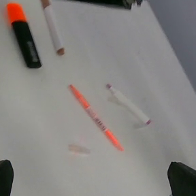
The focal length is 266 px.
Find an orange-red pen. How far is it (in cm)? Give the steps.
Position in the image: (95, 116)
Edges: (70, 85), (121, 150)
Apparent span = √((121 - 70)² + (150 - 85)²) = 83 px
True span ≈ 13.6 cm
Depth = focal length × true span / apparent span = 266 × 13.6 / 83 = 43.6 cm
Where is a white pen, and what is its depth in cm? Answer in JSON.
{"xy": [128, 105], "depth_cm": 50.1}
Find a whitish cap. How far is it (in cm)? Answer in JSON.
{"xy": [79, 150], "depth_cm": 39.1}
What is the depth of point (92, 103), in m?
0.445
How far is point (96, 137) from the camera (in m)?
0.421
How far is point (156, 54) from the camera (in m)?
0.654
